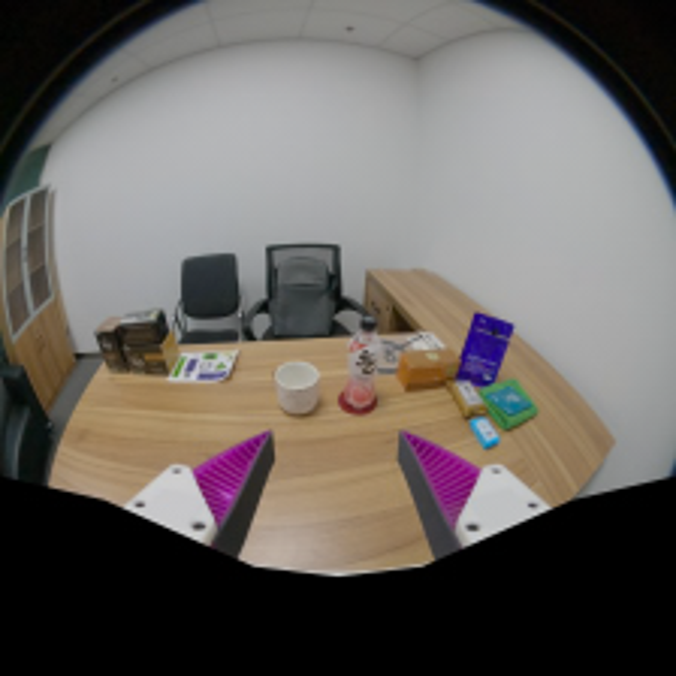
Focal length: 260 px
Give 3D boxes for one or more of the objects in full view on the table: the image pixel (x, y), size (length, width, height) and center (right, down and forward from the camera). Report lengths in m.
- small blue packet: [484, 433], [0.080, 0.046, 0.023], [0.322, 0.212, 0.495] m
- white cup: [297, 384], [0.089, 0.085, 0.087], [-0.086, 0.113, 0.555] m

